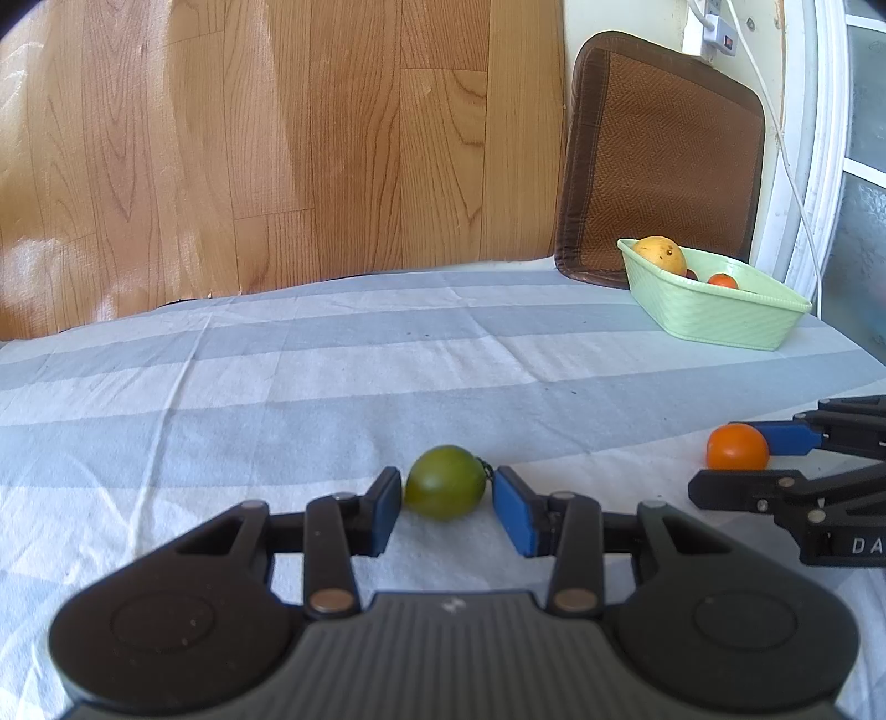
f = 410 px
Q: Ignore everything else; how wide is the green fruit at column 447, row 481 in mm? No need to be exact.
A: 28 mm.
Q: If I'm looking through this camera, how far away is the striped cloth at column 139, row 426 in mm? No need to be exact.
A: 191 mm.
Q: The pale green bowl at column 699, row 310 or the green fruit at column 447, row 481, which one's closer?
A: The green fruit.
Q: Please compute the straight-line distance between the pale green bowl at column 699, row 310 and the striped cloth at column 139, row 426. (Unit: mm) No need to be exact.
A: 401 mm.
